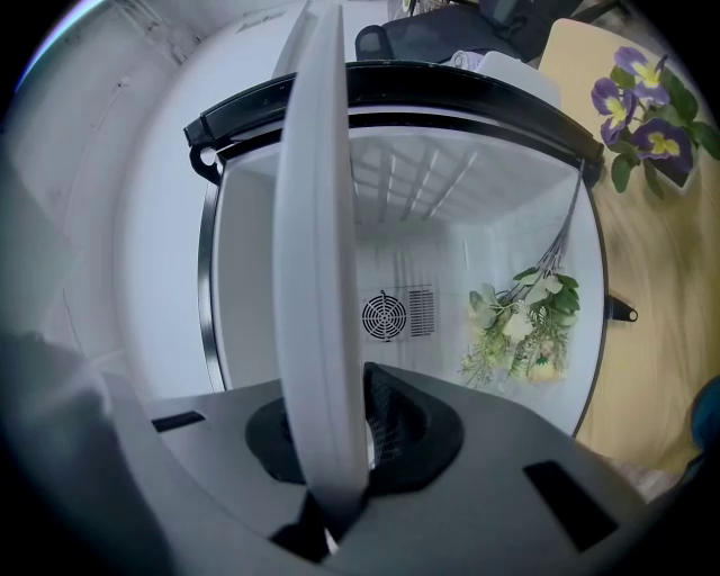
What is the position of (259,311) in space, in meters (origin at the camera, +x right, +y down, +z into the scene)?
(-0.100, 0.027, 0.151)

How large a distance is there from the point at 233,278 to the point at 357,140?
15.5cm

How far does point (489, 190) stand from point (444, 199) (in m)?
0.063

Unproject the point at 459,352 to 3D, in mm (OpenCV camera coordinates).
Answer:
(199, 140, 304)

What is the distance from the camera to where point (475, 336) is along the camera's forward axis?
30.3 cm

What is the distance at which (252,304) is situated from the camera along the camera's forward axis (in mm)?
148

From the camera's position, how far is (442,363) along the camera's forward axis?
0.307 m

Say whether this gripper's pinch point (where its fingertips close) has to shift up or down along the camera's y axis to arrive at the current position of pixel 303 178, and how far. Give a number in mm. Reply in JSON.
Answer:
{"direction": "up", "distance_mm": 94}

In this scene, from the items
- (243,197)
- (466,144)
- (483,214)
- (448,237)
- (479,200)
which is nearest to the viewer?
(466,144)

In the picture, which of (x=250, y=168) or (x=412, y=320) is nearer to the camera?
(x=250, y=168)

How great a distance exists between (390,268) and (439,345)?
182mm

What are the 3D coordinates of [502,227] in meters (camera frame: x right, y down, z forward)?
(0.272, -0.109, 0.265)

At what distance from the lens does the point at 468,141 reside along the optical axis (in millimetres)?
106

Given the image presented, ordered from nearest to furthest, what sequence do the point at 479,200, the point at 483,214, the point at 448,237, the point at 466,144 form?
the point at 466,144, the point at 479,200, the point at 483,214, the point at 448,237

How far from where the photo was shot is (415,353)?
1.024 ft

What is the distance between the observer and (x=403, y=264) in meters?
0.313

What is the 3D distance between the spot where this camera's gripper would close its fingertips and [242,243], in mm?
140

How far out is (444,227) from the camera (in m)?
0.306

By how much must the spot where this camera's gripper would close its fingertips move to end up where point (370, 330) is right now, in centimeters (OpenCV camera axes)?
(2.4, 3.5, 20.9)

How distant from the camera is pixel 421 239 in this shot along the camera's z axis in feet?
1.018

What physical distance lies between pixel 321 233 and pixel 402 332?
29.6cm

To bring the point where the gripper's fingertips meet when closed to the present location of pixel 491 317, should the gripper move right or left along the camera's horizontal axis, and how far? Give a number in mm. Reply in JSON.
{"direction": "right", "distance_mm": 184}

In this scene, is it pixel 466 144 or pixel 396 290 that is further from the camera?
pixel 396 290

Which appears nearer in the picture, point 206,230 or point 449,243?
point 206,230

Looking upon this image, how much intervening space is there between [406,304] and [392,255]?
0.095 m

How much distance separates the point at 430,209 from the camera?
0.246m

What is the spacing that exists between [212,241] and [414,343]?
1.113 feet
